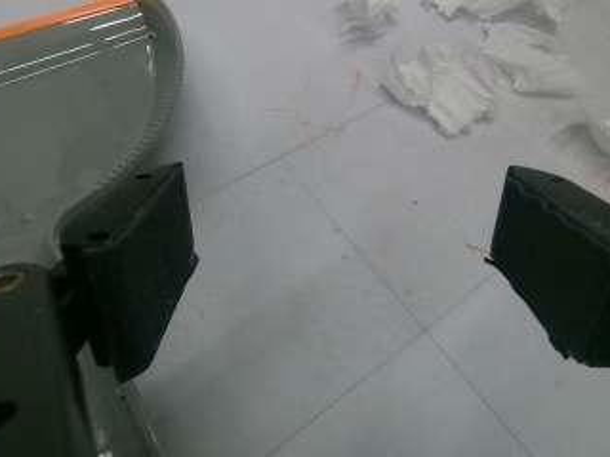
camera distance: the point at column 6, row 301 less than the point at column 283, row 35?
yes

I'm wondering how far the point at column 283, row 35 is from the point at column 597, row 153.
167 mm

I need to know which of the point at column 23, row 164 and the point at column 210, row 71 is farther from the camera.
the point at column 210, row 71

